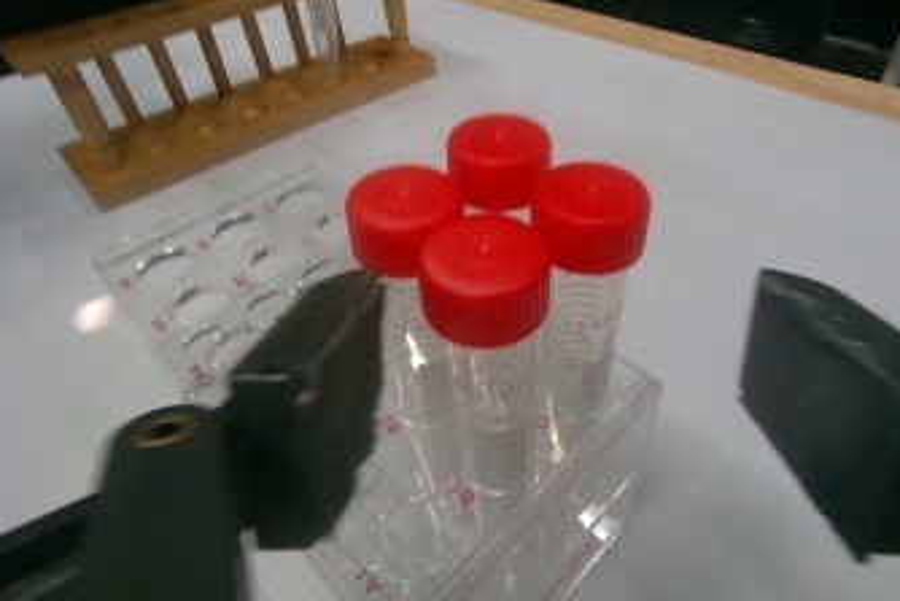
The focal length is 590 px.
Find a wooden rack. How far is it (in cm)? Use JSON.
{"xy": [127, 160], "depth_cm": 33.6}
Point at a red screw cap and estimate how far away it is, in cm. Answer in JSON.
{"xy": [405, 203], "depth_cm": 10.2}
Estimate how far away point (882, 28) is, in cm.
186.3
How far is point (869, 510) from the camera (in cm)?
7.0
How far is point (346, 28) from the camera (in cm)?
51.9
